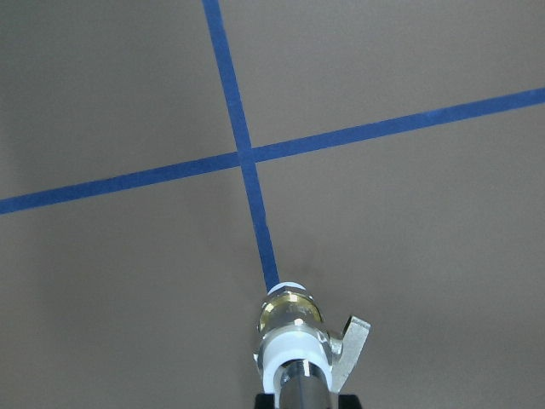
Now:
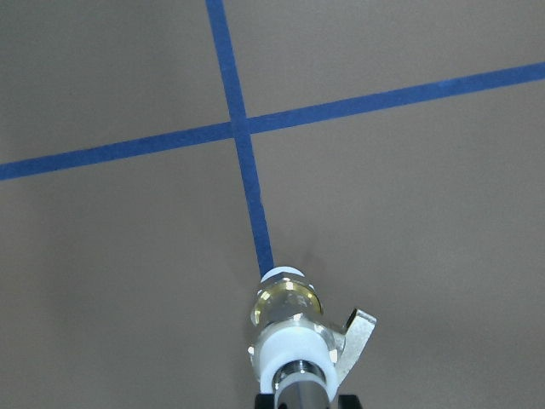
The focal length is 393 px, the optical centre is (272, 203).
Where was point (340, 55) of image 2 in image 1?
[336, 90]
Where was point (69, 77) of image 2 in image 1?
[88, 113]
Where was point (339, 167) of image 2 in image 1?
[337, 191]
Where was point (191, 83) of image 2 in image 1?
[200, 117]
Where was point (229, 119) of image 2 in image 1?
[236, 149]
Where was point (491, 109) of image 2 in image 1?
[475, 136]
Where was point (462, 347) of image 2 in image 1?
[454, 353]
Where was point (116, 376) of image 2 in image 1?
[134, 387]
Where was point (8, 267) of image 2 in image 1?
[33, 289]
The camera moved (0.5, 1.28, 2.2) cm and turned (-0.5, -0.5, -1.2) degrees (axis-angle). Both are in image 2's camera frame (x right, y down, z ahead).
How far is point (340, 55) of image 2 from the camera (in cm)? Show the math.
Same point in image 1: (336, 90)
Lens distortion: small
Corrected for the turn = (336, 90) rotated by (0.5, 0.5, 1.2) degrees = (342, 88)
Disparity in y = 88 - 55 = 33 px
Pixels from centre = 88 - 203 = -115 px
Depth = (focal length * move down - pixels from centre * move ahead) / disparity = (393 * 1.28 - (-115) * 2.2) / 33 = (503.04 - (-253)) / 33 = 756.04 / 33 = 22.9 cm
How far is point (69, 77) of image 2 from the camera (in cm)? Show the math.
Same point in image 1: (88, 113)
Lens distortion: small
Corrected for the turn = (88, 113) rotated by (0.5, 0.5, 1.2) degrees = (94, 106)
Disparity in y = 106 - 77 = 29 px
Pixels from centre = 106 - 203 = -97 px
Depth = (focal length * move down - pixels from centre * move ahead) / disparity = (393 * 1.28 - (-97) * 2.2) / 29 = (503.04 - (-213.4)) / 29 = 716.44 / 29 = 24.7 cm
